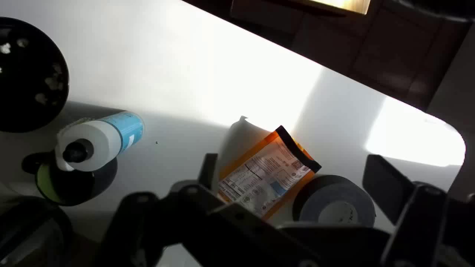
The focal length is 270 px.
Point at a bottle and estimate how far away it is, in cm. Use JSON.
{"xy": [96, 139], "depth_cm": 34.3}
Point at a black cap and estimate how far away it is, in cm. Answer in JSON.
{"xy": [78, 152], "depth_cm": 31.9}
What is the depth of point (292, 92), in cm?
52.8
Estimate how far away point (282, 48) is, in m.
0.513
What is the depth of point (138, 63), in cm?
49.7
